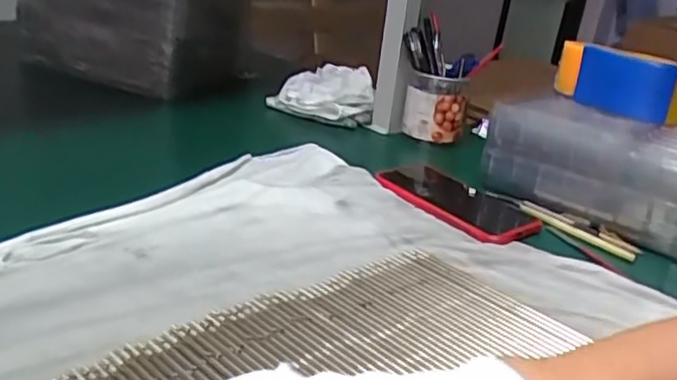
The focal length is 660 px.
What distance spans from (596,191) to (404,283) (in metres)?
0.250

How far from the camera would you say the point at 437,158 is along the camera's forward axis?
79.6cm

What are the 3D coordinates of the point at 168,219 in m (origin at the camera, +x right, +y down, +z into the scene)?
(-0.145, 0.026, 0.563)

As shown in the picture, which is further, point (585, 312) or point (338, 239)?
point (338, 239)

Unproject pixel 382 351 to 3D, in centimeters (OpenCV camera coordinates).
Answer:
(2.9, 10.6, 42.9)

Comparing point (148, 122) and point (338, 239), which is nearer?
point (338, 239)

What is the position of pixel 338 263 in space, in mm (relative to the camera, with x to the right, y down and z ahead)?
(0, 60, 540)

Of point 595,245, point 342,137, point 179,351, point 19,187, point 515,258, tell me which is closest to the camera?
point 179,351

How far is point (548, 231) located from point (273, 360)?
326 mm

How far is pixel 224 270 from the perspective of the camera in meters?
0.499

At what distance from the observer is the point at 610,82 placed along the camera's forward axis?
701 millimetres

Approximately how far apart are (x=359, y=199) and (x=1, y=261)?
1.038ft

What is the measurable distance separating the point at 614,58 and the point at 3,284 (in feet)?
1.935

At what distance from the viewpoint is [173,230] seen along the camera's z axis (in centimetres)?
54.9

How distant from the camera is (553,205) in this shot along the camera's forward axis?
675mm

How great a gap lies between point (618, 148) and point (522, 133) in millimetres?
93

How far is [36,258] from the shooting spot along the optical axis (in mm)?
480

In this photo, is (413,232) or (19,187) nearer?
(413,232)

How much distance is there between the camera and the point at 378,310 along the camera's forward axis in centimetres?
46.7

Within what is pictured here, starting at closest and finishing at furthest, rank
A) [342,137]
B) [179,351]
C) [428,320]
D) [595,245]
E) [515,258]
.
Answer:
1. [179,351]
2. [428,320]
3. [515,258]
4. [595,245]
5. [342,137]

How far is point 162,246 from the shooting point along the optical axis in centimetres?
52.1

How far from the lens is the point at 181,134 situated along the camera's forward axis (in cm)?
86.3

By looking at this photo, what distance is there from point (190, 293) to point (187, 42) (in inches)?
18.06
